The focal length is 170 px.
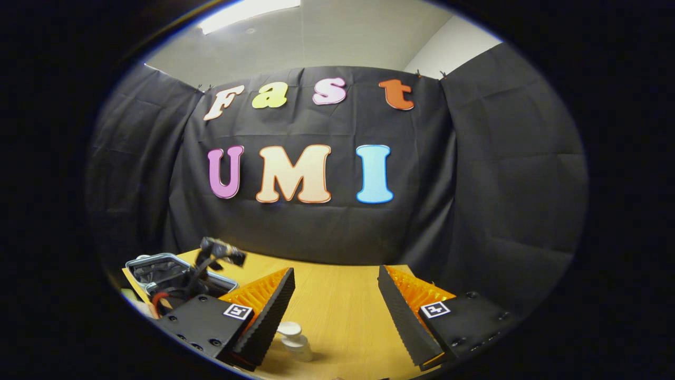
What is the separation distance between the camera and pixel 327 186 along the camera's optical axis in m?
0.825

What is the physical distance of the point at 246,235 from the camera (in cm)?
81.7

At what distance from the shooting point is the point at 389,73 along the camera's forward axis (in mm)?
860

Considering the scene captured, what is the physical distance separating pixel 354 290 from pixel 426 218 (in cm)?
55.7

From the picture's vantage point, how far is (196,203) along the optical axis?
834mm

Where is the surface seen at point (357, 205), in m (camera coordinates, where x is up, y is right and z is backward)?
(-0.058, 0.095, -0.818)

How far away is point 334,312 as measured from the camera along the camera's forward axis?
0.407 metres

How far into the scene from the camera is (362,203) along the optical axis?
0.818m

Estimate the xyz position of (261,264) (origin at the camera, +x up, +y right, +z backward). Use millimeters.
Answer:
(-382, -367, -691)

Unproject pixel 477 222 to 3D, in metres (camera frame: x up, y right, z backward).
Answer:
(-0.157, 0.691, -0.614)

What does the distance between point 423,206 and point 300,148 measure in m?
0.733

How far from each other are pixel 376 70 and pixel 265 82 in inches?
31.28

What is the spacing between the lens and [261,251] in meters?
0.819

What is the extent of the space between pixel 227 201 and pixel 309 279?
0.657 meters

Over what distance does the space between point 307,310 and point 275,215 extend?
0.553m

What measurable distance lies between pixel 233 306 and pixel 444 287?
1.111 meters

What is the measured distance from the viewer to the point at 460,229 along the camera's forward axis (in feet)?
2.389

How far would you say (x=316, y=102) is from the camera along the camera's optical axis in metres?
0.867

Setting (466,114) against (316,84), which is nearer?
(466,114)

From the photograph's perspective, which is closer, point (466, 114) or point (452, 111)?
point (466, 114)
